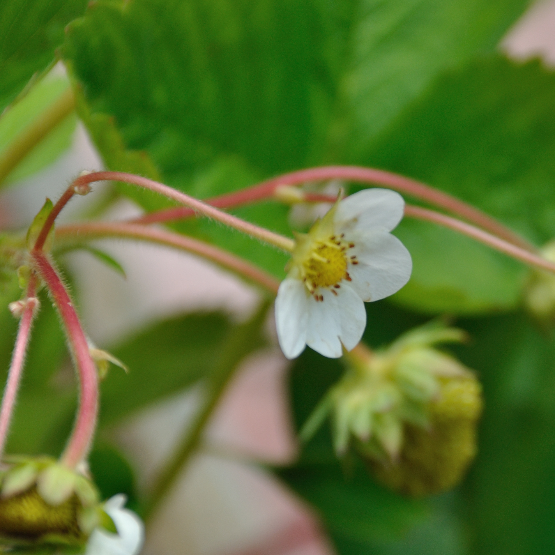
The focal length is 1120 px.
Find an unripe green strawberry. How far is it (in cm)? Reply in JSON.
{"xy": [435, 444], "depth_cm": 11.2}
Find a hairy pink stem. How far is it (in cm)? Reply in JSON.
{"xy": [349, 175], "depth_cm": 9.6}
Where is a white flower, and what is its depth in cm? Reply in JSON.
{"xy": [342, 274], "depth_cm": 8.6}
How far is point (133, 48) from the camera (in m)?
0.100
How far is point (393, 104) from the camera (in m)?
0.127
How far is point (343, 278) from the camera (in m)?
0.086
